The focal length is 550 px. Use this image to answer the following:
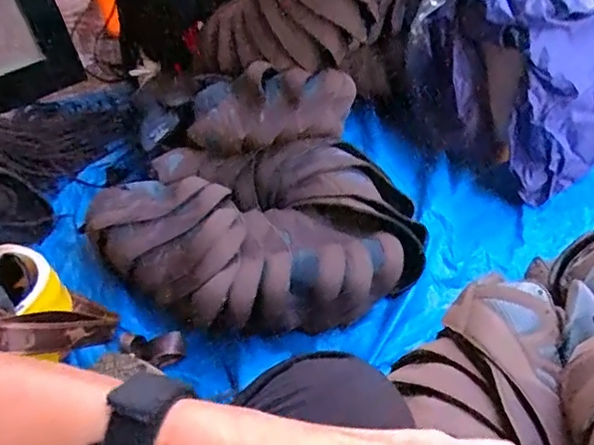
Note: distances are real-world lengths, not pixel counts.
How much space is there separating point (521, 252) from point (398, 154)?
318 mm

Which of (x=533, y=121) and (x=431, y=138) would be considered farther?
(x=431, y=138)

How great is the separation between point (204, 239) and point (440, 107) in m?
0.54

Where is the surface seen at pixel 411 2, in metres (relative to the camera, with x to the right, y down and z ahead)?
(0.214, -0.412, 1.038)

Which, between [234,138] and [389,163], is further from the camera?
[389,163]

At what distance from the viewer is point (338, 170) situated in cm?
85.9

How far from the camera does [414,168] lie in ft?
3.57

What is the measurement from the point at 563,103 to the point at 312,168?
1.330 ft

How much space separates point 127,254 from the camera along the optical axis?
0.83 m

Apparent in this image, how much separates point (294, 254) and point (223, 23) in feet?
1.45

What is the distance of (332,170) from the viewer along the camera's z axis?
0.85m

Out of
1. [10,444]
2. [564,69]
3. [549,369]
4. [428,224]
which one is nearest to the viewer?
[10,444]

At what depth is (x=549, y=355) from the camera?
0.45 meters

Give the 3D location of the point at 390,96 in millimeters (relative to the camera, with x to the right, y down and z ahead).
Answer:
(188, -253, 1116)

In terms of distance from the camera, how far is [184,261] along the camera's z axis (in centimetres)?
78.3

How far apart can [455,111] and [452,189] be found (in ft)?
0.47

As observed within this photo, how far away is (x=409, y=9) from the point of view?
104.7cm

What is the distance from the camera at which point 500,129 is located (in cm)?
96.1

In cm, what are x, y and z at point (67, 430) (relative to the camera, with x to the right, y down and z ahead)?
(-9.2, 8.3, 22.1)

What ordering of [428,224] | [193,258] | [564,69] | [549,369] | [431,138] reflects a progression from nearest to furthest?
1. [549,369]
2. [193,258]
3. [564,69]
4. [428,224]
5. [431,138]

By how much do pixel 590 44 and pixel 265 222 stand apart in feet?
1.88

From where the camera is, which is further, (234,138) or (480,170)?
(480,170)

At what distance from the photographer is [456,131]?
1.03 m
